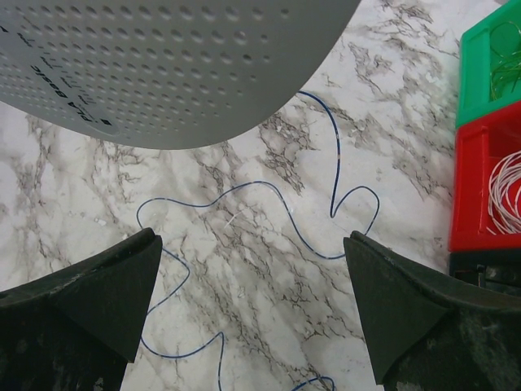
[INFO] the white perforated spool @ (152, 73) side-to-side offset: left 1.9 centimetres
